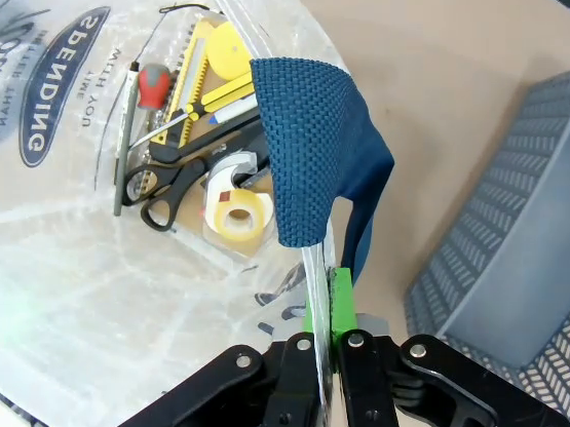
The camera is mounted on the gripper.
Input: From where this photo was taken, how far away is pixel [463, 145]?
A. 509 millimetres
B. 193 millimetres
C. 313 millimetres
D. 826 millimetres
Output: C
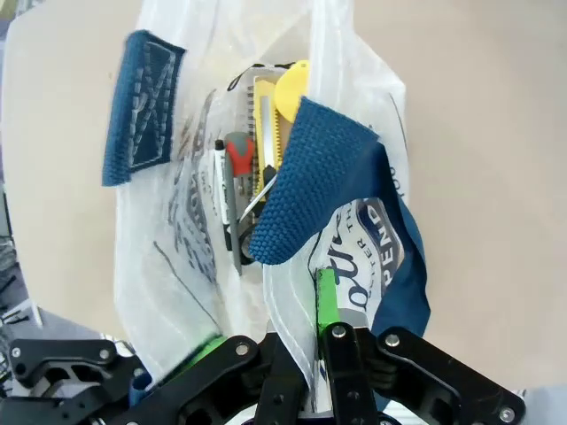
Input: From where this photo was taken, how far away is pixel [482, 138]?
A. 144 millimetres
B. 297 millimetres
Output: B
